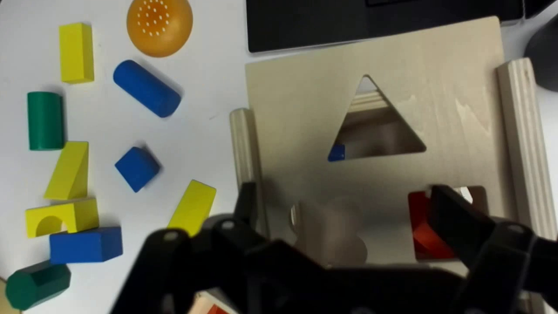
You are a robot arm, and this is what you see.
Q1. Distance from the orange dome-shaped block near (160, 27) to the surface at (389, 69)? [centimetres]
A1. 24

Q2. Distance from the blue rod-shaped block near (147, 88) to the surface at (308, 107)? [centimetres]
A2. 20

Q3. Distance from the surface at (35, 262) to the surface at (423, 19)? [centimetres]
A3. 47

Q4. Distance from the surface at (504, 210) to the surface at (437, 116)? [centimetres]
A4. 5

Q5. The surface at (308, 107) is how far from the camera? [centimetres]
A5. 17

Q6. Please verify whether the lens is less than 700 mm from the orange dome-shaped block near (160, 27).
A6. yep

